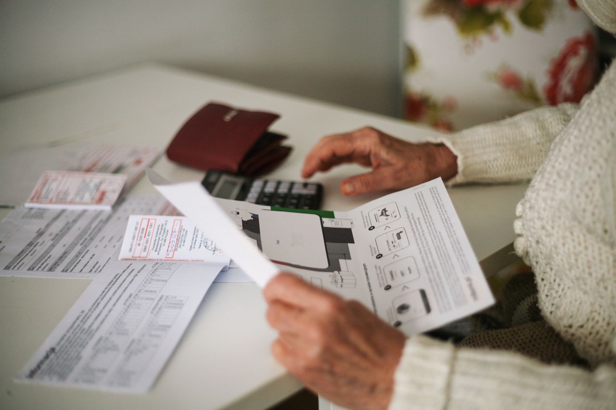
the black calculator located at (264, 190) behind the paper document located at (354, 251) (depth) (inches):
3.4
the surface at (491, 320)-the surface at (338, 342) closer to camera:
surface at (338, 342)
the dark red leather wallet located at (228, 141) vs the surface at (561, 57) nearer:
dark red leather wallet located at (228, 141)
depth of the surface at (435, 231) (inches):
18.0
